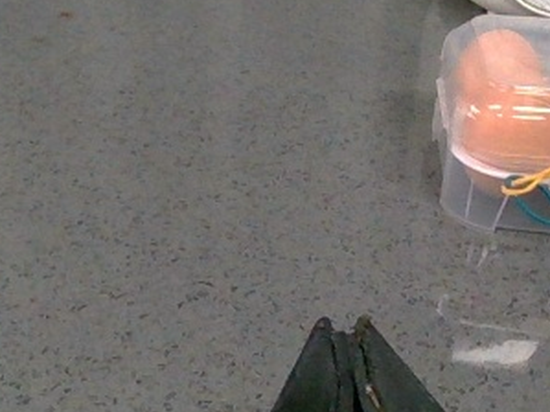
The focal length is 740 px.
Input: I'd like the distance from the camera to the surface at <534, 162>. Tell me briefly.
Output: It's 30.8 cm away.
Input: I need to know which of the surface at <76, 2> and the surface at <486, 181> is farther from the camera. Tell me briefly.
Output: The surface at <76, 2>, I'd say.
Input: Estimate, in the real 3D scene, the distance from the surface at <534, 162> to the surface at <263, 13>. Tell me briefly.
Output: Around 27.9 cm.
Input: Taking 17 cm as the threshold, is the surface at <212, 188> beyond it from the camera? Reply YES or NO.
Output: YES
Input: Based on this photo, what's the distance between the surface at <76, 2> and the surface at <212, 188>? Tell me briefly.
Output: They're about 25.9 cm apart.
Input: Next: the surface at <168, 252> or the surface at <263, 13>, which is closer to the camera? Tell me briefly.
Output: The nearer one is the surface at <168, 252>.
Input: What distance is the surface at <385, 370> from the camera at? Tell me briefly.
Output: 8.7 cm.
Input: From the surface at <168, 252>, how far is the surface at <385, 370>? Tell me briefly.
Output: About 22.6 cm, straight-line.
